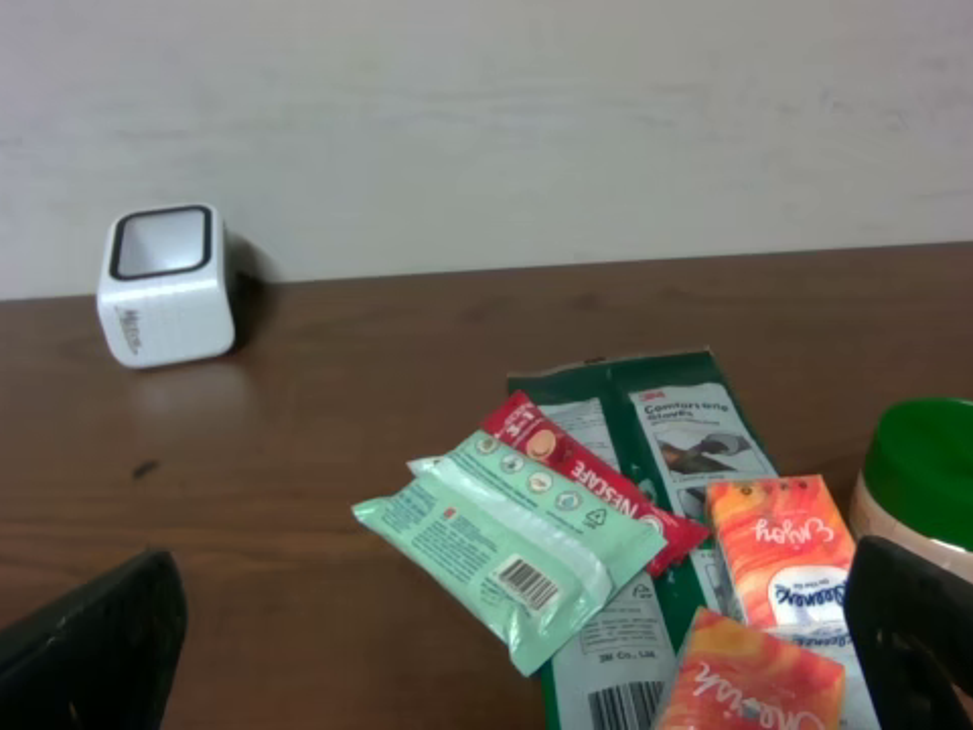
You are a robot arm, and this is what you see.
If columns are counted from the image's left edge, is the green-lidded jar's column number minus the pale green packet at x=519, y=540's negative or positive?
positive
I want a half-size crop that excludes the green-lidded jar. Which half do I discard, left or right?
right
Which direction should the green-lidded jar be pushed, away from the camera or toward the camera, so it ends up the same distance from the lens as the red sachet at x=515, y=424?
away from the camera
